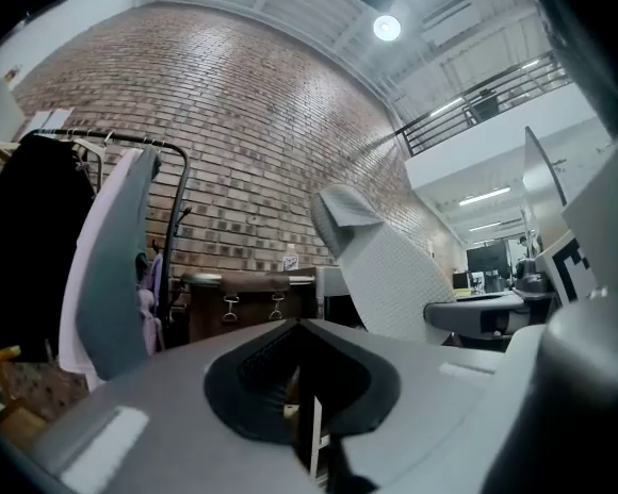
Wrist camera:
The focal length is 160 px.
If I drew a straight line from the spot at pixel (404, 127) to the spot at pixel (376, 171), how long would it be? Give it in m. Leave out the unit. Answer: 2.2
What is the depth value of the spot at pixel (376, 171)? Give it in m. Leave out the unit. Answer: 1.8
What is the true 3D distance from the spot at pixel (383, 176) to the spot at pixel (213, 161)? Give it in m. Leave out the unit. Answer: 1.9
how far away is the spot at pixel (213, 161) from the camera in this shot
Give it in m. Leave out the unit. Answer: 0.7
